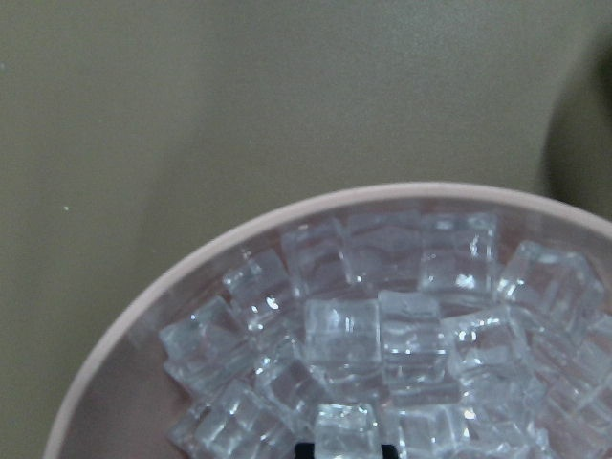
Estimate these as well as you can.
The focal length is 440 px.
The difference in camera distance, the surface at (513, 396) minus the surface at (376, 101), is -5.2cm.
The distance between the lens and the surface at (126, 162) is 20.2cm.
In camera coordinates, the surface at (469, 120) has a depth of 19.8cm.
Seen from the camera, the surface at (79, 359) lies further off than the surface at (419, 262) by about 6.8cm.
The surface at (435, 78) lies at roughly 19.6cm from the camera.
